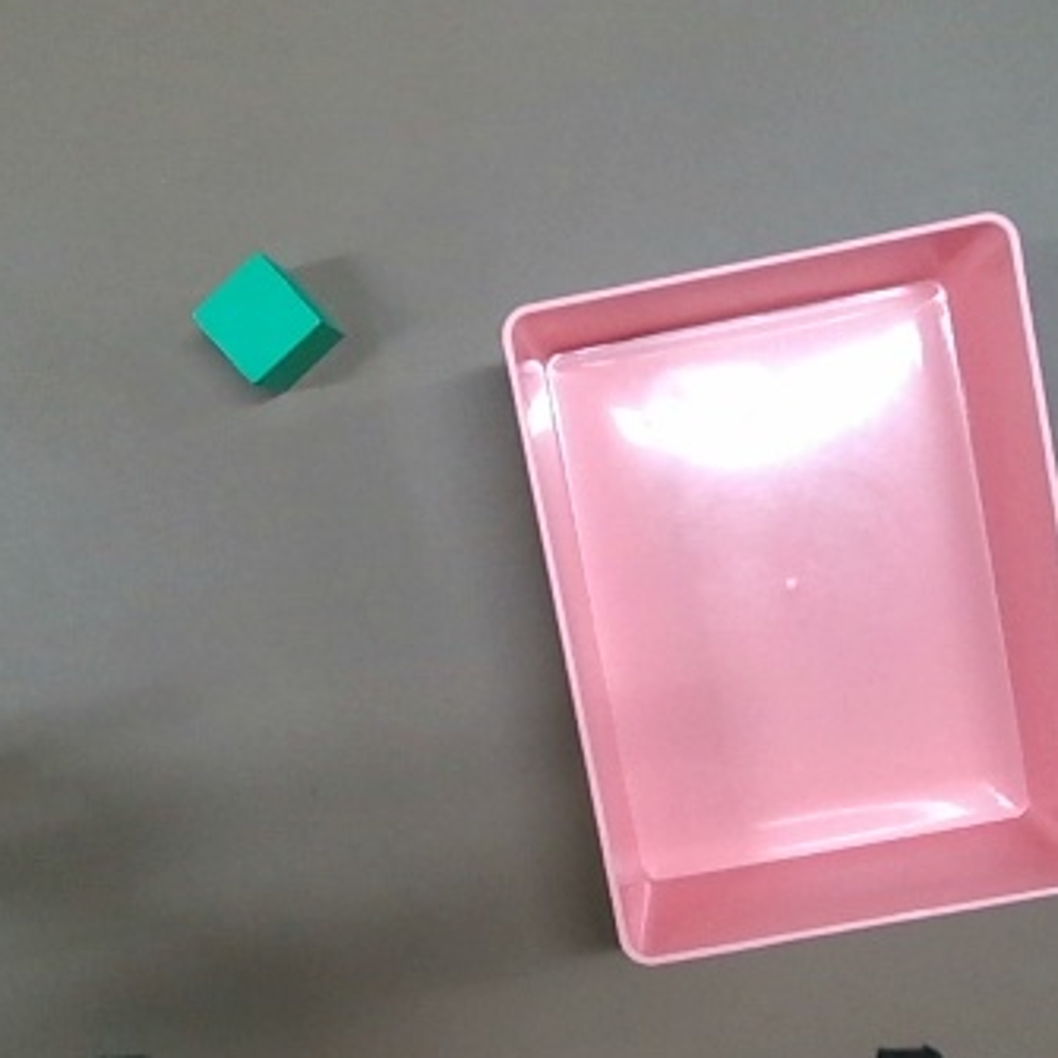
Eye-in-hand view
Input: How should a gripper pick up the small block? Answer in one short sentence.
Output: Turn the gripper to line up with two opposite sides of the block, then close on them gently.
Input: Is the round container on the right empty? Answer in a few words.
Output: It's rectangular, not round, and it's empty.
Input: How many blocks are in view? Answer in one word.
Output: One
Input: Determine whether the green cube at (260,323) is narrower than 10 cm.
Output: Yes
